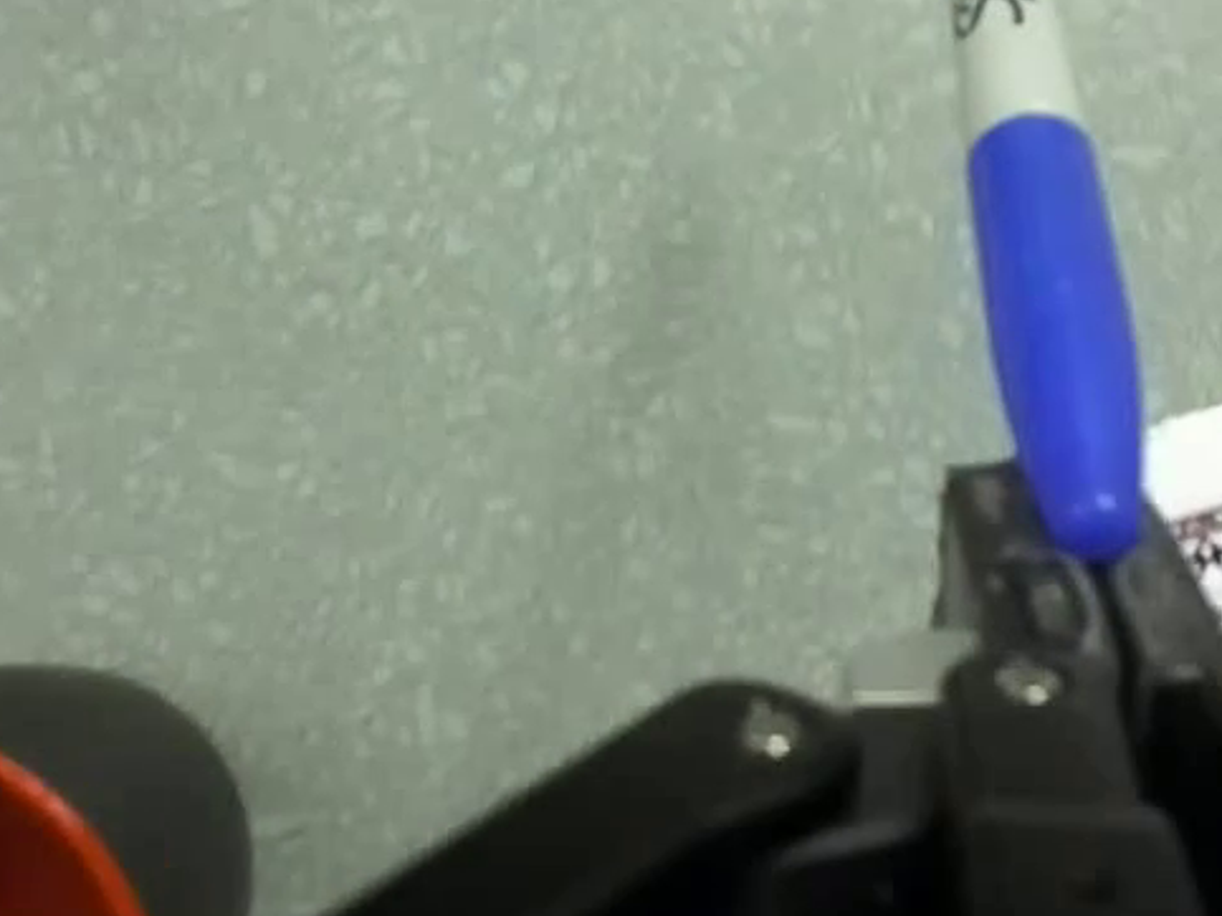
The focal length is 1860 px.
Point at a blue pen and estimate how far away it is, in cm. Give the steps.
Position in the image: (1056, 294)
Edges: (970, 173), (1092, 150)
Size in the image = sqrt((1092 - 970)**2 + (173 - 150)**2) = 124 px
Actual size ~ 1.2 cm
Distance = focal length * actual size / size in the image = 1860 * 1.2 / 124 = 18.0 cm
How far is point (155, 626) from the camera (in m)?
0.336
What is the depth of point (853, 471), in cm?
33.3
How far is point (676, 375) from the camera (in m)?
0.334
